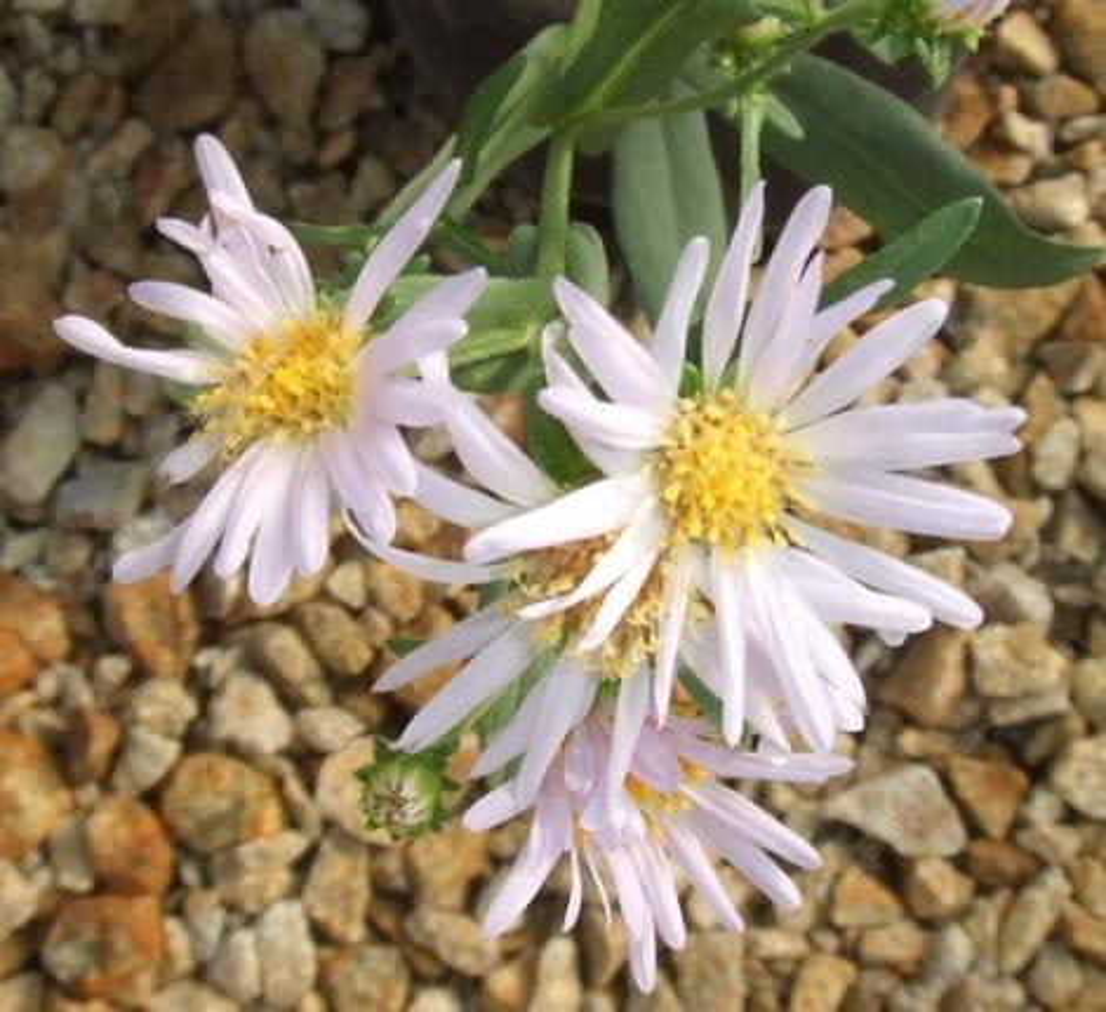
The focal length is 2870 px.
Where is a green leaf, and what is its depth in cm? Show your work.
Pixel: (664, 198)
Endpoints: (653, 318), (674, 116)
Span in pixels = √((674 - 653)² + (318 - 116)²) = 203 px
Actual span ≈ 1.8 cm
Depth = focal length · actual span / span in pixels = 2870 · 1.8 / 203 = 25.4 cm
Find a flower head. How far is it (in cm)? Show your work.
Pixel: (283, 387)
Endpoints: (255, 598), (288, 231)
Span in pixels = √((288 - 255)² + (598 - 231)²) = 368 px
Actual span ≈ 2.4 cm
Depth = focal length · actual span / span in pixels = 2870 · 2.4 / 368 = 18.7 cm
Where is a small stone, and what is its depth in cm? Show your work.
Pixel: (904, 813)
Endpoints: (834, 796), (963, 829)
Span in pixels = √((963 - 834)² + (829 - 796)²) = 133 px
Actual span ≈ 1.3 cm
Depth = focal length · actual span / span in pixels = 2870 · 1.3 / 133 = 28.1 cm
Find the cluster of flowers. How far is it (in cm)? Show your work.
Pixel: (594, 547)
Endpoints: (64, 321), (968, 624)
Span in pixels = √((968 - 64)² + (624 - 321)²) = 953 px
Actual span ≈ 6.1 cm
Depth = focal length · actual span / span in pixels = 2870 · 6.1 / 953 = 18.4 cm
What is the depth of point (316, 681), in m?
0.275
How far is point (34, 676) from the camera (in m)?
0.281
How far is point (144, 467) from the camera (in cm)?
28.3
